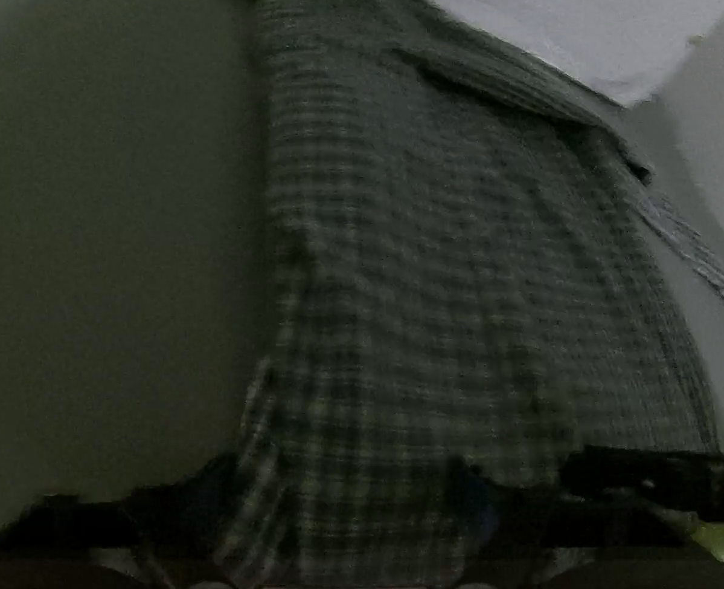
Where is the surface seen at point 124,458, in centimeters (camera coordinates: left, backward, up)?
(8.1, -13.3, -5.4)

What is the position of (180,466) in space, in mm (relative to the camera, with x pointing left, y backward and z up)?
(62, -139, -57)

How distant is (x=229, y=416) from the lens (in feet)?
0.51

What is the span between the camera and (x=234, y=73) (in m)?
0.26

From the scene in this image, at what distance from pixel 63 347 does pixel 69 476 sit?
4.8 centimetres

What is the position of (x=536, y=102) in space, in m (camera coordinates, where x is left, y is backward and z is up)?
(-0.149, -0.350, 0.169)

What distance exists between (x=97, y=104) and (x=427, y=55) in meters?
0.23

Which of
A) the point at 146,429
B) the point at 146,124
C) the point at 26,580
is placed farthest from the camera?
the point at 146,124

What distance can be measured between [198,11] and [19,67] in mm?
150

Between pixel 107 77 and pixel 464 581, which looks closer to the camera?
pixel 464 581

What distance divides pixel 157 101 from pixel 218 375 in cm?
16.8

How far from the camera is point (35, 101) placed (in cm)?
19.4

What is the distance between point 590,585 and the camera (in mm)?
54

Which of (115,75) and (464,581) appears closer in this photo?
(464,581)

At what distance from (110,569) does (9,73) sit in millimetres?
295

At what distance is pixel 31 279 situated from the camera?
0.15m

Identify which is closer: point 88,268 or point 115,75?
point 88,268

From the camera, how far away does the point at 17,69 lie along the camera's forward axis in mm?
201

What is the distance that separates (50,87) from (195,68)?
94 millimetres

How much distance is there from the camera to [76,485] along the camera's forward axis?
121 millimetres

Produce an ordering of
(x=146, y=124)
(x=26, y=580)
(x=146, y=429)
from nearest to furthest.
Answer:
(x=26, y=580)
(x=146, y=429)
(x=146, y=124)

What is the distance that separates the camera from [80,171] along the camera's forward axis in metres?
0.18

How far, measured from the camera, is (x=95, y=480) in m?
0.12
